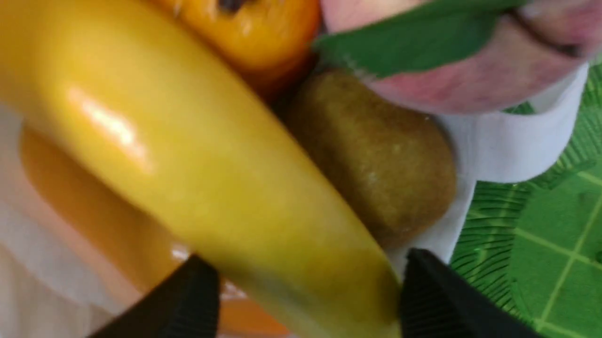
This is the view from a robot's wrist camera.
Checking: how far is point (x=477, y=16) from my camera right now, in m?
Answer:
0.081 metres
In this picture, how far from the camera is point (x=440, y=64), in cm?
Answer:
9.0 centimetres
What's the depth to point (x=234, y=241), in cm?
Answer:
9.4 centimetres
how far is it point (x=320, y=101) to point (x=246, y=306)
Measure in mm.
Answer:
66 millimetres
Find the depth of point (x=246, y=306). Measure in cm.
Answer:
12.4 centimetres
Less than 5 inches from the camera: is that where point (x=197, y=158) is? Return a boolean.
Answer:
True
